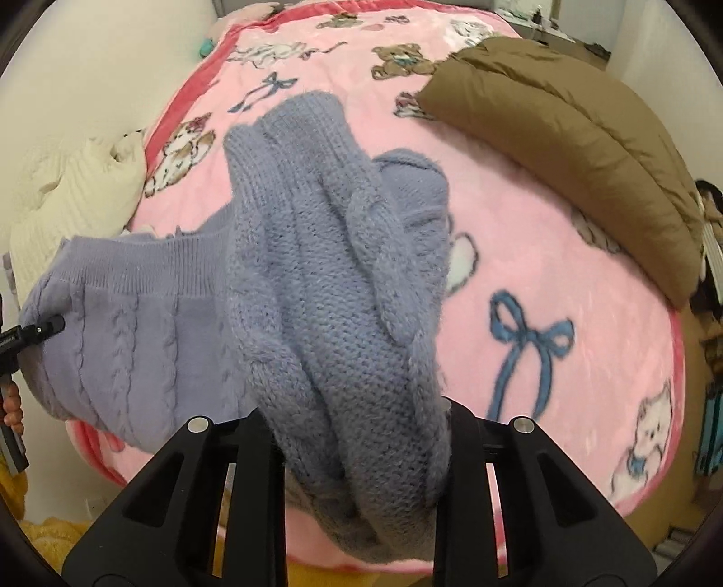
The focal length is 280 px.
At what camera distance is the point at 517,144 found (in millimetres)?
321

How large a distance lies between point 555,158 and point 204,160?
0.61m

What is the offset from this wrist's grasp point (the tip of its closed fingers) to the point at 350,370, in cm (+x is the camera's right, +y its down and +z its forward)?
(-0.4, -1.5, -5.9)

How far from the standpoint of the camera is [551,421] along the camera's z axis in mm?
252

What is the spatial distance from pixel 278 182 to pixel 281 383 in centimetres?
6.6

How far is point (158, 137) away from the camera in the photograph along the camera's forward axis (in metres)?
0.54

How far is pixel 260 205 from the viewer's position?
0.09m

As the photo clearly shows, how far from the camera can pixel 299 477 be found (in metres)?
0.07

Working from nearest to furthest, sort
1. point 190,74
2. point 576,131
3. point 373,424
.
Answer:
point 373,424 → point 576,131 → point 190,74

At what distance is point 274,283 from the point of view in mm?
84

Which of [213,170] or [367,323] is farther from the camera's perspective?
[213,170]

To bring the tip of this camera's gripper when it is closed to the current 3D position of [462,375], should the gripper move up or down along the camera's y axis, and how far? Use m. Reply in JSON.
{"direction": "down", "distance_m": 0.063}

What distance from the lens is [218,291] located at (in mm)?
170

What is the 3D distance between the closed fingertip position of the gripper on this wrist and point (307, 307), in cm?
6.1

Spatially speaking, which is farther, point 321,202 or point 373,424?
point 321,202

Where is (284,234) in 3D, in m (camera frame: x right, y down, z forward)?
(-0.024, -0.017, 0.087)

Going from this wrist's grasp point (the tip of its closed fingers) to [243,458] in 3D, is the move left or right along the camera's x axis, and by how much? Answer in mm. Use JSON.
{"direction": "left", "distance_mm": 30}

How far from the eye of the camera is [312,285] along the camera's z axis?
0.08 m

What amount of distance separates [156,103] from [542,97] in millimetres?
1274

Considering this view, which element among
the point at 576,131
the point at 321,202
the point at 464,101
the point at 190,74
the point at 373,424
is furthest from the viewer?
the point at 190,74

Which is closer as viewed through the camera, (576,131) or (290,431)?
(290,431)

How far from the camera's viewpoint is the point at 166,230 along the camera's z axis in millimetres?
416

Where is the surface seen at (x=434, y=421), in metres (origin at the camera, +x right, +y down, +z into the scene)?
(0.019, 0.035, 0.064)

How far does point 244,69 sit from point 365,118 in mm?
543

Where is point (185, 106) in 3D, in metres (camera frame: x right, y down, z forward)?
(-0.522, -0.537, 0.583)

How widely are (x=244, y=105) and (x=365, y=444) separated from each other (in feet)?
2.30

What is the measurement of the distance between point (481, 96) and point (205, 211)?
480mm
